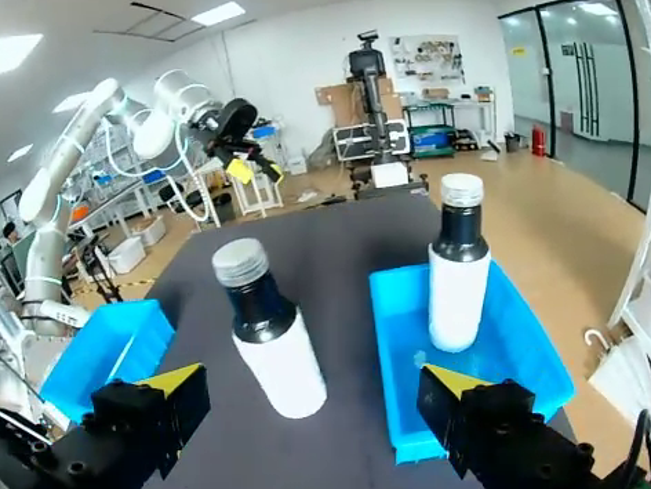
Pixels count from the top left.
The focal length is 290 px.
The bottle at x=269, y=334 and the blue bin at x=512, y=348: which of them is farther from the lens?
It would be the blue bin.
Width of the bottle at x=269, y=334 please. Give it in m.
Roughly 0.062 m.
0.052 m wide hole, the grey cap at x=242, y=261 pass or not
Yep.
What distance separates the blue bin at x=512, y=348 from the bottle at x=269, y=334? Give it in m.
It comes to 0.273 m.
